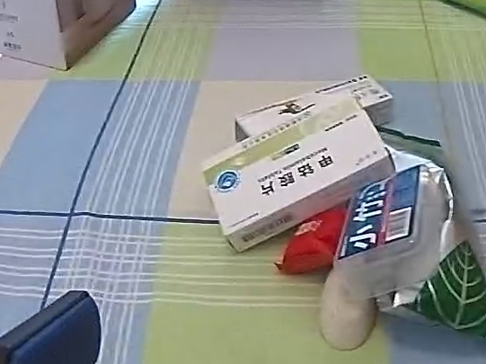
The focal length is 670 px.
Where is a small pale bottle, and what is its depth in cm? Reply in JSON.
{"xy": [349, 325], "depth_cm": 38.1}
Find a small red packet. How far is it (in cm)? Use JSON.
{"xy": [311, 246], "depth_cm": 41.5}
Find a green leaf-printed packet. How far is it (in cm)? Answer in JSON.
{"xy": [456, 298], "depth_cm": 37.7}
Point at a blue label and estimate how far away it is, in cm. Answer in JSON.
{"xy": [392, 231], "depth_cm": 36.7}
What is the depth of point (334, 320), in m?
0.383
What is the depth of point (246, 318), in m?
0.397
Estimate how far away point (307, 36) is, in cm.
65.4
